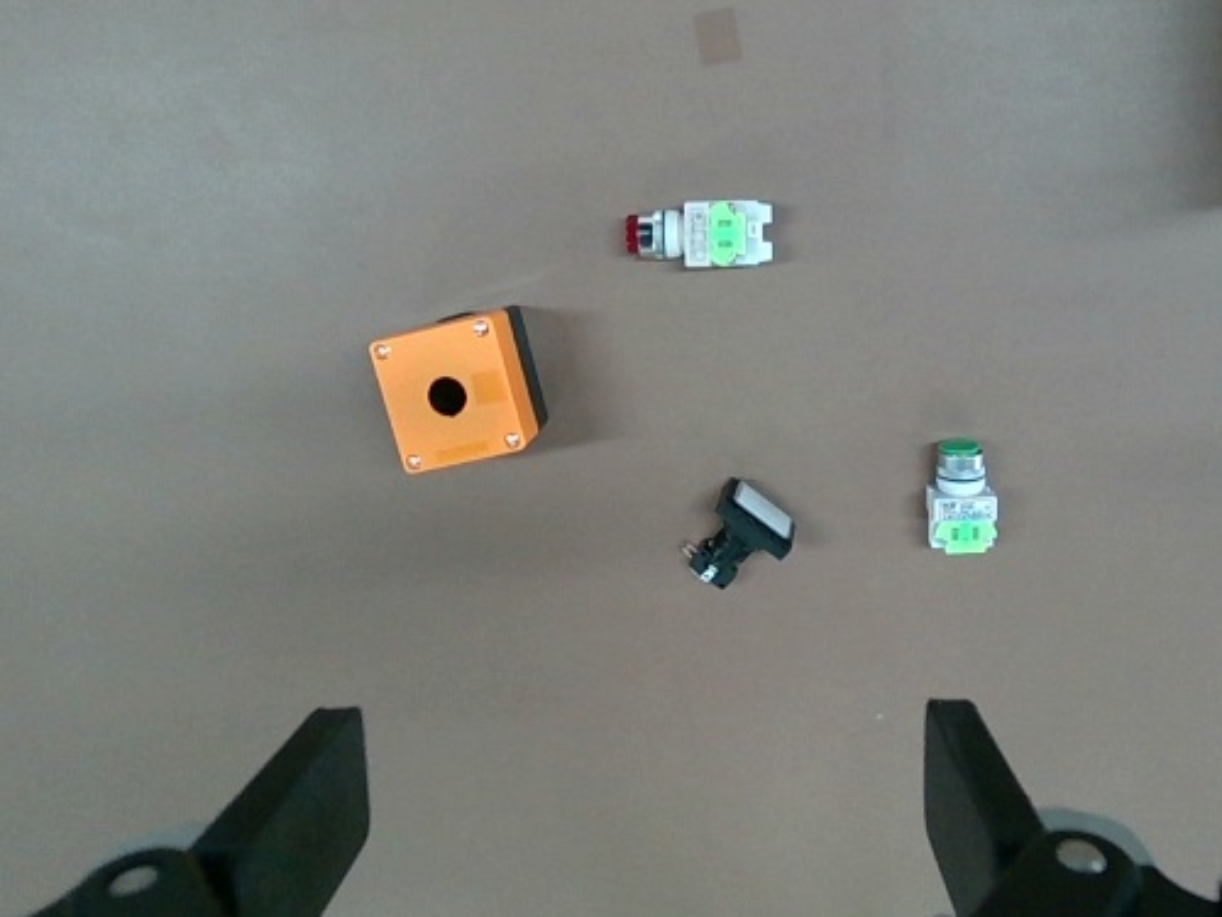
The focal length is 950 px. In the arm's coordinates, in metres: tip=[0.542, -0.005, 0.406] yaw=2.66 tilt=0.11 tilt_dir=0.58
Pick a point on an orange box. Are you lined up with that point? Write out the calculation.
Orange box: at (455, 377)
Where the gripper would land: (731, 338)
Gap right in the picture ≈ -0.148 m
Gap up in the picture ≈ -0.008 m
Picture right, in the arm's axes = (cos(yaw), sin(yaw)) = (cos(2.66), sin(2.66)) = (-0.886, 0.463)
Picture up, in the arm's axes = (-sin(yaw), cos(yaw)) = (-0.463, -0.886)
Move = gap right × picture right + gap up × picture up = -0.148 × (-0.886, 0.463) + (-0.008) × (-0.463, -0.886) = (0.135, -0.061) m
Goal = tip + move = (0.542, -0.005) + (0.135, -0.061) = (0.677, -0.066) m
Length of the move = √(0.135² + (-0.061)²) = 0.148 m
Lined up (within 0.02 m)? 0.148 ≥ 0.02, so no
